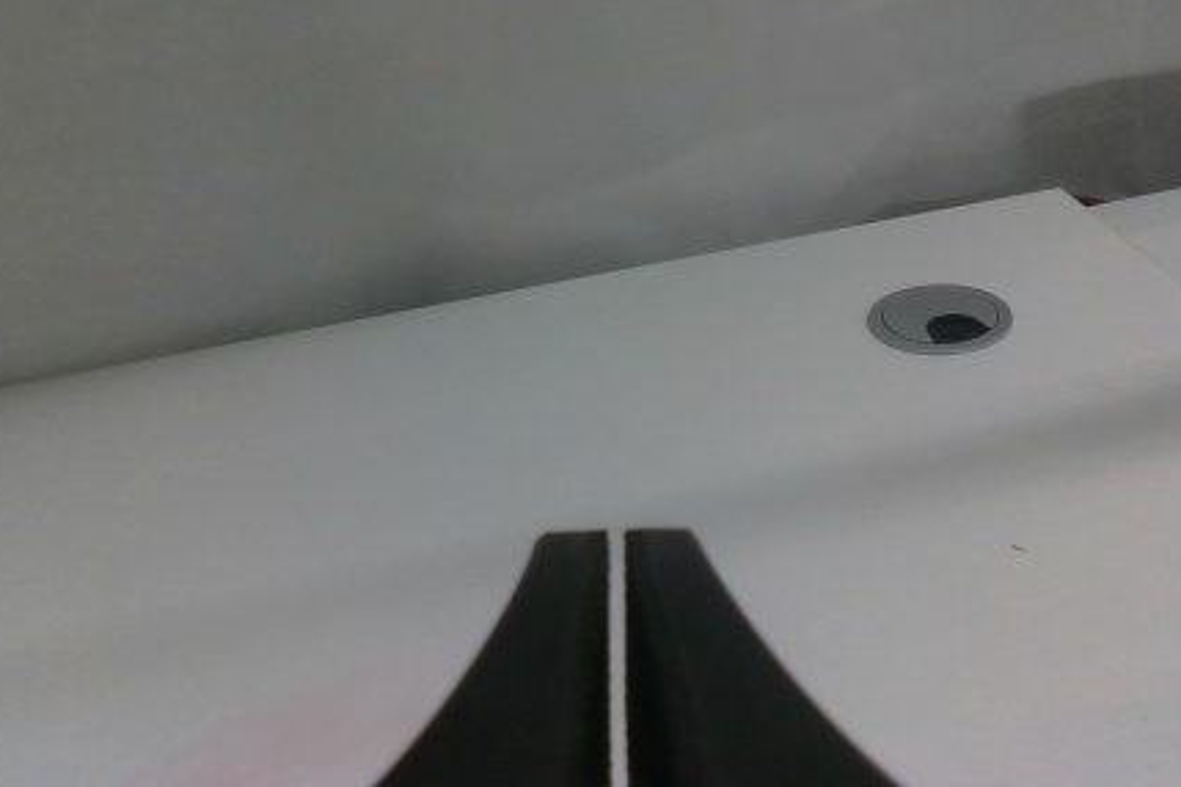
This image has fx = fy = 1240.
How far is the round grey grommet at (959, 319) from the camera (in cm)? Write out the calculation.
Physical span ≈ 5.7 cm
Edge pixels: (868, 319), (1011, 319)
Span in the image = 1011 − 868 = 143 px
Depth = focal length × physical span ÷ span in the image = 1240 × 5.7 ÷ 143 = 49.4 cm
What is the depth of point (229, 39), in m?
0.537
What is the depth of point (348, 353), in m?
0.564
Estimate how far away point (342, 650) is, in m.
0.393
